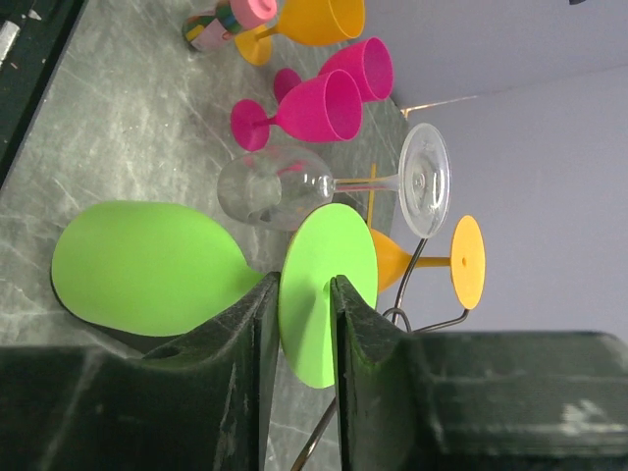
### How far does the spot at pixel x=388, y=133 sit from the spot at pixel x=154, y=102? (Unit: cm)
57.5 cm

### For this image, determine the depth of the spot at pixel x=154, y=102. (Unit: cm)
44.8 cm

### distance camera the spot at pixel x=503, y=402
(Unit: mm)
35 mm

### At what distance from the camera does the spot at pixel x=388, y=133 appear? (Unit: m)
0.897 m

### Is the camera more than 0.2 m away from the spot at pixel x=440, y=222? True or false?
true

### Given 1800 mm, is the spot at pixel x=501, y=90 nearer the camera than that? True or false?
true

